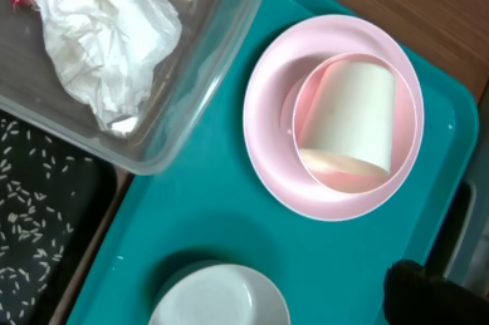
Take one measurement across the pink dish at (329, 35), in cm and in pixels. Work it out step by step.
Real size ≈ 18.8 cm
Edges: (333, 15), (333, 220)
Size in the image = 220 - 15 = 205 px
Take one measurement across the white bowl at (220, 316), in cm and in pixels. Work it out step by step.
Real size ≈ 11.4 cm
Edges: (155, 309), (287, 309)
Size in the image = 287 - 155 = 132 px
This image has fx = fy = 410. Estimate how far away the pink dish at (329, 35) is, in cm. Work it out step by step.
Depth = focal length * real size / size in the image = 410 * 18.8 / 205 = 37.6 cm
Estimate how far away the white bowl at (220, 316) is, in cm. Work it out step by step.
Depth = focal length * real size / size in the image = 410 * 11.4 / 132 = 35.4 cm
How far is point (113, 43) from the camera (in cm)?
29.7
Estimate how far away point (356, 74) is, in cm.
32.7
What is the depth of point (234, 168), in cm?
36.8
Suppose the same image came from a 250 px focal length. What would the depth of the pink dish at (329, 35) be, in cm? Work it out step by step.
Depth = focal length * real size / size in the image = 250 * 18.8 / 205 = 22.9 cm
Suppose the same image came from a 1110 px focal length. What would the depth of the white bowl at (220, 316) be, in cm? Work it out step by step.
Depth = focal length * real size / size in the image = 1110 * 11.4 / 132 = 95.9 cm
